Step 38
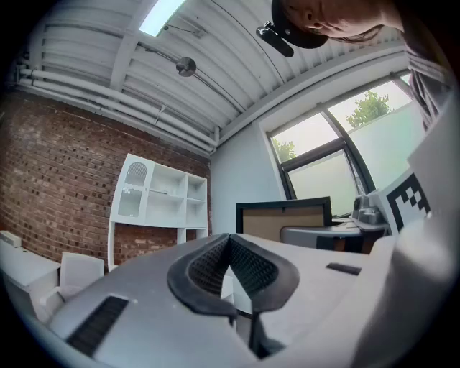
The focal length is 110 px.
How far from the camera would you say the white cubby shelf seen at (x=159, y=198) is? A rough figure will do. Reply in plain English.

1.1 meters from the camera.

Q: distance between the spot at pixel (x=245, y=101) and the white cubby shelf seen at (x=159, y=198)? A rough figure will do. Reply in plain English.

I'd say 1.8 meters.

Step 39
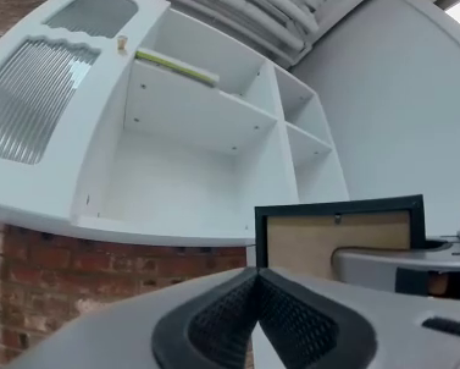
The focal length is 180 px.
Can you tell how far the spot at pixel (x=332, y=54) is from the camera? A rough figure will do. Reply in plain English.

Estimated at 1.0 meters.

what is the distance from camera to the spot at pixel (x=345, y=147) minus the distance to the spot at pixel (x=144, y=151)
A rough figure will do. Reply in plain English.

The spot at pixel (x=345, y=147) sits 0.4 meters further back.

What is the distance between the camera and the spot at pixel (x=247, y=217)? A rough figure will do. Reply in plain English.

Depth: 0.5 meters.

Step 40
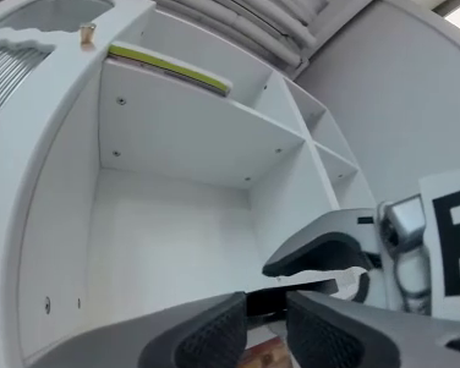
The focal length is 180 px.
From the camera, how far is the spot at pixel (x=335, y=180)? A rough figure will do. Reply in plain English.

Roughly 0.6 meters from the viewpoint.

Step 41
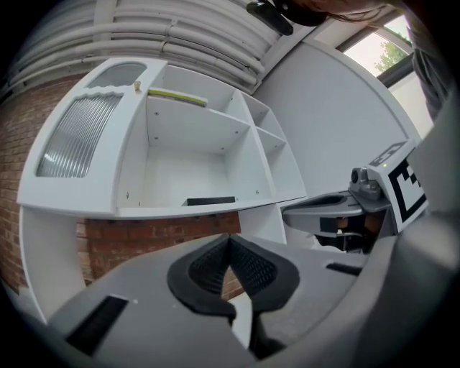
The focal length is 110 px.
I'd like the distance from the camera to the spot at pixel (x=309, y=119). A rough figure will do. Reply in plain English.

Its depth is about 0.7 meters.

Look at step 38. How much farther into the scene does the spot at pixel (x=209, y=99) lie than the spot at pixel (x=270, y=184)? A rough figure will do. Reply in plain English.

0.2 meters behind.

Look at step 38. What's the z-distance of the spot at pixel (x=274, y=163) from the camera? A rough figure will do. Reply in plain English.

Roughly 1.3 meters from the viewpoint.

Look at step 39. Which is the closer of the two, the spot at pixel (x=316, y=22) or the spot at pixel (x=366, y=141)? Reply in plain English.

I'd say the spot at pixel (x=366, y=141).

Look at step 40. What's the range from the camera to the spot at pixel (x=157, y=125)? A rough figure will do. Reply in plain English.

I'd estimate 0.3 meters.

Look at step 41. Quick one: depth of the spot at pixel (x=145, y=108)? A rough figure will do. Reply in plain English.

About 0.2 meters.

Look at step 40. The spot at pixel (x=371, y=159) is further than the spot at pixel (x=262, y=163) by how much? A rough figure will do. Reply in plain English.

0.3 meters behind.

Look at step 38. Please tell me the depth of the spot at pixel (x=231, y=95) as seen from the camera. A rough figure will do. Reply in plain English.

The spot at pixel (x=231, y=95) sits about 1.3 meters away.

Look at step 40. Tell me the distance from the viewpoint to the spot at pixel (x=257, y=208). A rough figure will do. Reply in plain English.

The depth is 0.5 meters.

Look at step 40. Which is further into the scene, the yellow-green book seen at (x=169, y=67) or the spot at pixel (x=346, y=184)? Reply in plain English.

That would be the spot at pixel (x=346, y=184).

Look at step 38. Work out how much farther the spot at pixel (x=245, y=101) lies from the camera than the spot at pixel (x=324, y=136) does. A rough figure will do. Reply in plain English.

0.4 meters more distance.

